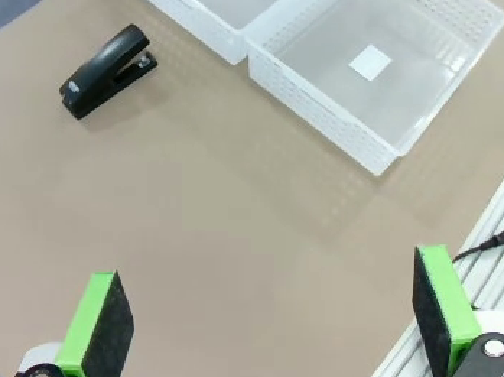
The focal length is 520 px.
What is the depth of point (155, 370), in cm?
44.6
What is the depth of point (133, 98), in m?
0.597
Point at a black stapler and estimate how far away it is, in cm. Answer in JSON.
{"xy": [117, 65], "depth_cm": 56.5}
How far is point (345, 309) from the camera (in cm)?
48.7
